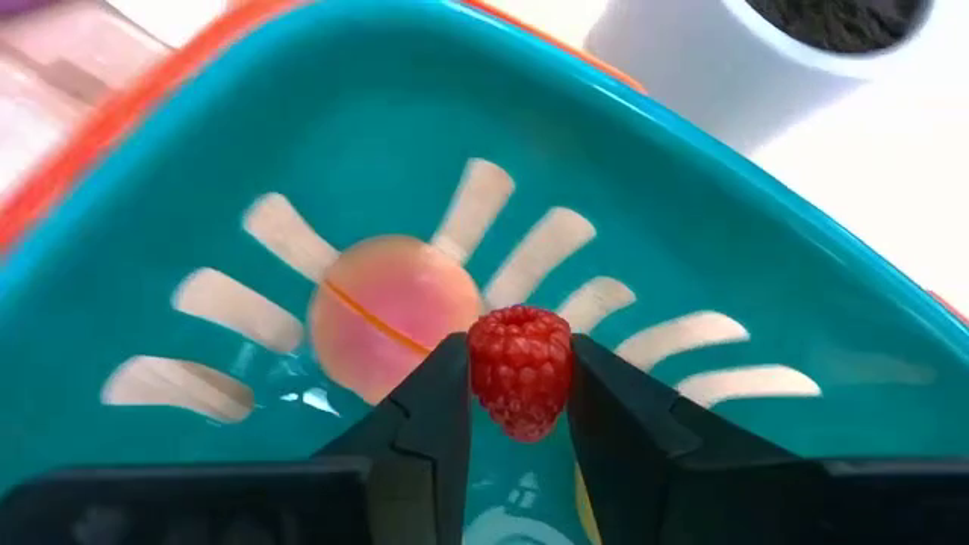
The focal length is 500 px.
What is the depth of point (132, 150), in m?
0.101
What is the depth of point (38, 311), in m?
0.101
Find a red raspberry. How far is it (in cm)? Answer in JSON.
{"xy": [521, 368], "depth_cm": 9.7}
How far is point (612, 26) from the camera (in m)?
0.197
